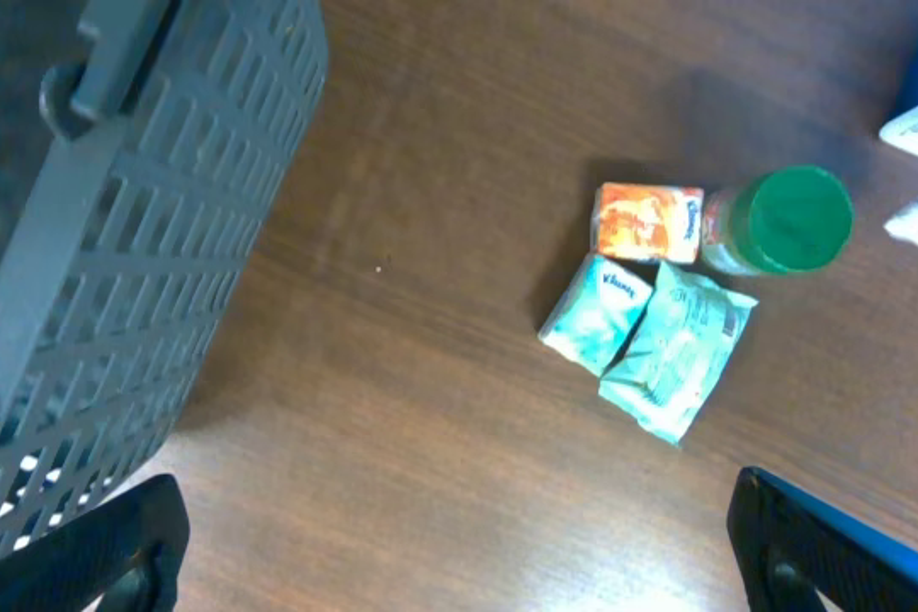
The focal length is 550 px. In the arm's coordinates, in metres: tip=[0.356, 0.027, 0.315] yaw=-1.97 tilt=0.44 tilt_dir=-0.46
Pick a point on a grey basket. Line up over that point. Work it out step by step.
Grey basket: at (70, 317)
Spot straight below the gripper: (448, 345)
Gap right in the picture ≈ -0.134 m
Gap up in the picture ≈ 0.027 m
Picture right, in the arm's axes = (cos(yaw), sin(yaw)) = (cos(-1.97), sin(-1.97)) = (-0.389, -0.921)
Picture up, in the arm's axes = (-sin(yaw), cos(yaw)) = (0.921, -0.389)
Move = gap right * picture right + gap up * picture up = -0.134 * (-0.389, -0.921) + 0.027 * (0.921, -0.389) = (0.077, 0.113) m
Goal = tip + move = (0.356, 0.027) + (0.077, 0.113) = (0.433, 0.140) m
Length of the move = sqrt(0.077^2 + 0.113^2) = 0.137 m
Lined up to begin with (within 0.02 m)? 0.137 >= 0.02, so no
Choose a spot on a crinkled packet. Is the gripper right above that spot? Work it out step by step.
Crinkled packet: at (658, 383)
Spot straight below the gripper: (448, 345)
Gap right in the picture ≈ 0.147 m
Gap up in the picture ≈ -0.022 m
Picture right, in the arm's axes = (cos(yaw), sin(yaw)) = (cos(-1.97), sin(-1.97)) = (-0.389, -0.921)
Picture up, in the arm's axes = (-sin(yaw), cos(yaw)) = (0.921, -0.389)
Move = gap right * picture right + gap up * picture up = 0.147 * (-0.389, -0.921) + (-0.022) * (0.921, -0.389) = (-0.077, -0.127) m
Goal = tip + move = (0.356, 0.027) + (-0.077, -0.127) = (0.279, -0.100) m
Length of the move = sqrt((-0.077)^2 + (-0.127)^2) = 0.149 m
Lined up (within 0.02 m)? 0.149 >= 0.02, so no
